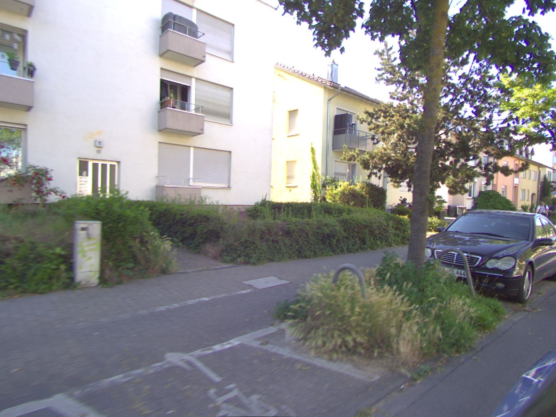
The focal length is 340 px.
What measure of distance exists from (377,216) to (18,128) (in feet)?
38.2

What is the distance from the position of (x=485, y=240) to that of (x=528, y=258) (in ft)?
2.16

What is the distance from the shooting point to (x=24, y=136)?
34.6 ft

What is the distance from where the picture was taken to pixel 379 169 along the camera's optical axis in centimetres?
1983

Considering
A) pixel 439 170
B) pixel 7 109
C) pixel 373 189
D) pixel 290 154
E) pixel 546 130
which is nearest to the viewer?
pixel 7 109

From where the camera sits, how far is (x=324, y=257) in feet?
27.8

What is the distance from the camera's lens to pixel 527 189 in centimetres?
5266

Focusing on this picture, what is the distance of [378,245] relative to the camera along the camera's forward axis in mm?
10670

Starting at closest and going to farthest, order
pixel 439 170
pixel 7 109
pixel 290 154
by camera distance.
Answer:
pixel 7 109 < pixel 439 170 < pixel 290 154

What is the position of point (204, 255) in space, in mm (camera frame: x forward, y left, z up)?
(7732, 1665, -1023)

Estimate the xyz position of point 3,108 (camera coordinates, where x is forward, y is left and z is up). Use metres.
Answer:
(9.86, 8.24, 2.89)

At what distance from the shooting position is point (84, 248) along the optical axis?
493 centimetres

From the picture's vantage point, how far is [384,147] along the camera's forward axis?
16.6 metres

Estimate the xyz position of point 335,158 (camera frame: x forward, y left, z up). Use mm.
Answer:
(21096, -3434, 2919)

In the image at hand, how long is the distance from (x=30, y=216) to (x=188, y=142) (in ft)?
22.2

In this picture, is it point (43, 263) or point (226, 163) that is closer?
point (43, 263)

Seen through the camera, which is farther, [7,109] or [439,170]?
[439,170]

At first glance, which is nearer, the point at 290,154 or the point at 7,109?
the point at 7,109

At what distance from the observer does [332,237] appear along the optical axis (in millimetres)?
9264

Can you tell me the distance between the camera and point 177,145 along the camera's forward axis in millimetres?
14022

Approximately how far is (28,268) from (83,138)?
26.5 ft

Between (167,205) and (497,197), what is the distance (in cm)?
3495

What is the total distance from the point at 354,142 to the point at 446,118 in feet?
16.0
